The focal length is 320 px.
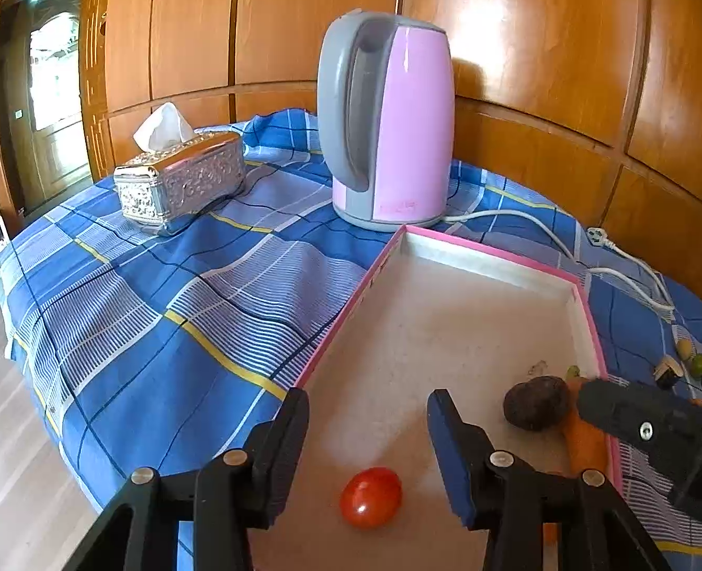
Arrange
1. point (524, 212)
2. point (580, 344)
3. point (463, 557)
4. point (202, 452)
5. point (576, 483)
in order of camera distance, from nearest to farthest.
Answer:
1. point (576, 483)
2. point (463, 557)
3. point (202, 452)
4. point (580, 344)
5. point (524, 212)

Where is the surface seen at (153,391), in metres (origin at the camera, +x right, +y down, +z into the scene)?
(-0.132, 0.067, 0.176)

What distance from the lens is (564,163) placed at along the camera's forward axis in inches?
15.67

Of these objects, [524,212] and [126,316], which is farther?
[524,212]

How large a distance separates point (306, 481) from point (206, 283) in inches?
7.57

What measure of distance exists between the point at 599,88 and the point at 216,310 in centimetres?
57.5

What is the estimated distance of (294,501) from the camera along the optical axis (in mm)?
130

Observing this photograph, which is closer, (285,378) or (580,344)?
(285,378)

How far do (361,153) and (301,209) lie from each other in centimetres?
12.4

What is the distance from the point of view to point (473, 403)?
18.2 cm

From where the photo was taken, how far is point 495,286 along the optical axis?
0.929 feet

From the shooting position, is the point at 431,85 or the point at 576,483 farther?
the point at 431,85

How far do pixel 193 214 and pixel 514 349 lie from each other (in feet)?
1.30

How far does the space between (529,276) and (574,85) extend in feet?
1.12

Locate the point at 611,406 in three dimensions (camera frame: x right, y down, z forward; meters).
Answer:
(0.095, 0.042, 0.082)

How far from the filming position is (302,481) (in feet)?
0.46

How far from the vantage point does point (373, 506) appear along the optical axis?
4.50 inches

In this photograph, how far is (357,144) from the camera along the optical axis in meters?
0.30

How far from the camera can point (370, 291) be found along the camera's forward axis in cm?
24.4

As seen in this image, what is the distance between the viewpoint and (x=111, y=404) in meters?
0.17

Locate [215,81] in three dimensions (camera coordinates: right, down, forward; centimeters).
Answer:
(-32.1, -48.2, 59.5)

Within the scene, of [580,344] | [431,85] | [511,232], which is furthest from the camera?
[511,232]

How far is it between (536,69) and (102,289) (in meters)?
0.63
